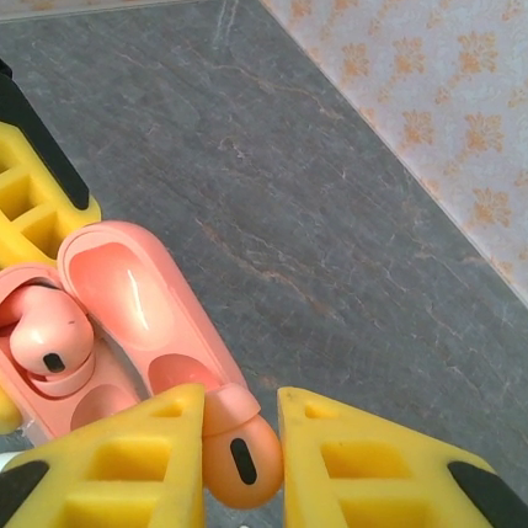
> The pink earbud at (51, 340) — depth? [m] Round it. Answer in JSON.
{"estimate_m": 0.09}
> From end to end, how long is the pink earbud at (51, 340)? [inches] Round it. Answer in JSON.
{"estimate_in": 1}
